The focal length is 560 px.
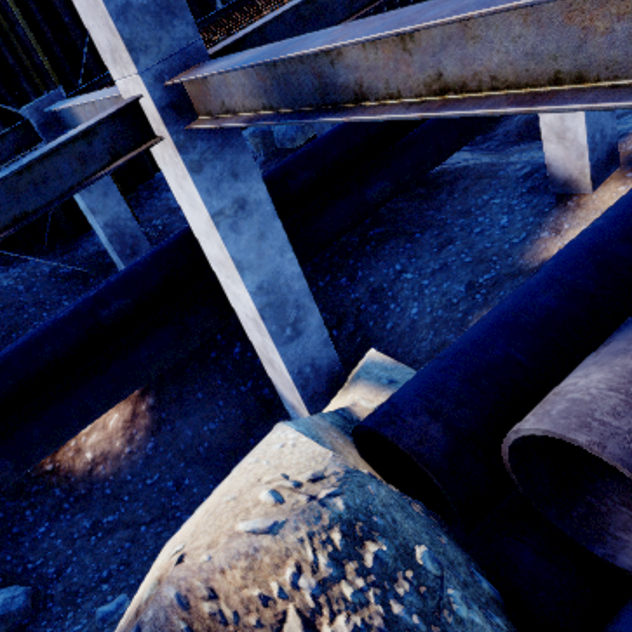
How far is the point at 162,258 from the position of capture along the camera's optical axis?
7213 mm

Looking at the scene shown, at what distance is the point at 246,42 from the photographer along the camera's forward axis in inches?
193

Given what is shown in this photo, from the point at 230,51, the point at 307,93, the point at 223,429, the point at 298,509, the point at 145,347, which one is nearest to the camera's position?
the point at 298,509

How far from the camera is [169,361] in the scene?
7.20 m

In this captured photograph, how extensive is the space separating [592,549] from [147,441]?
20.9 ft

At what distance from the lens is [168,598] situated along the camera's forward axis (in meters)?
1.99

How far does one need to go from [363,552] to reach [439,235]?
22.5 feet

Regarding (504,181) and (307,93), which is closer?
(307,93)

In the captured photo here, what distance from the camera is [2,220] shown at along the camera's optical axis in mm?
4026

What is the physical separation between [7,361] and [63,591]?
10.0 feet

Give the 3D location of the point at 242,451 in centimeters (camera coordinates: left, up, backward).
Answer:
(110, -197, -789)

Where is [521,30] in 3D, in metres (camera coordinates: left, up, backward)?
(-0.71, 1.02, -2.20)

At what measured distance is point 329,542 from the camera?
7.78 feet

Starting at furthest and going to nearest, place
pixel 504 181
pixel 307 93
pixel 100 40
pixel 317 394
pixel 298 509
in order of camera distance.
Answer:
pixel 504 181, pixel 317 394, pixel 100 40, pixel 307 93, pixel 298 509

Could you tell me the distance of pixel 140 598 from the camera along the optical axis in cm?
235

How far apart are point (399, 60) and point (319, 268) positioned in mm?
6259

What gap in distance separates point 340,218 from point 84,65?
810cm

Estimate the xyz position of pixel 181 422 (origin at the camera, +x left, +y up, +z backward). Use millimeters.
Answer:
(2068, -1615, -8151)

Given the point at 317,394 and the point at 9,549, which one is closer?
the point at 317,394

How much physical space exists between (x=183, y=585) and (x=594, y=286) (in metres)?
3.43

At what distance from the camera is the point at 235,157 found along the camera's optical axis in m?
4.82

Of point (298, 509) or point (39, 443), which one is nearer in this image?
point (298, 509)

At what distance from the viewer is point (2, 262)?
39.3ft
